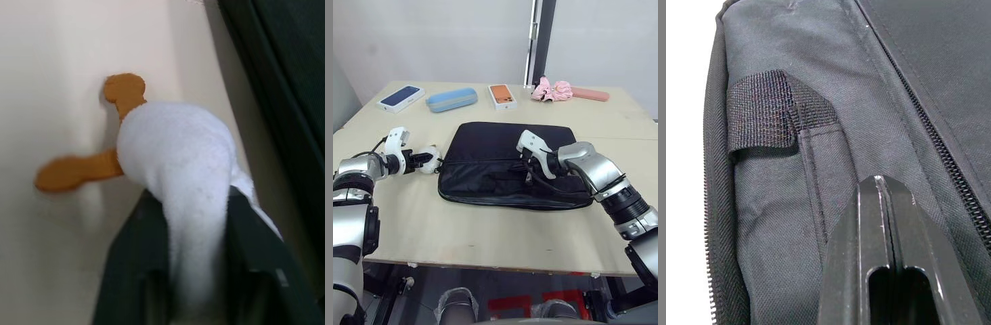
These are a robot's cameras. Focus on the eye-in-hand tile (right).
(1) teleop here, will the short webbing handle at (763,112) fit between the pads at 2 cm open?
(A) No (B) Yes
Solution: (A)
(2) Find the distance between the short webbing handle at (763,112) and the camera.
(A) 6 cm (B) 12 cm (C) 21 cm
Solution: (B)
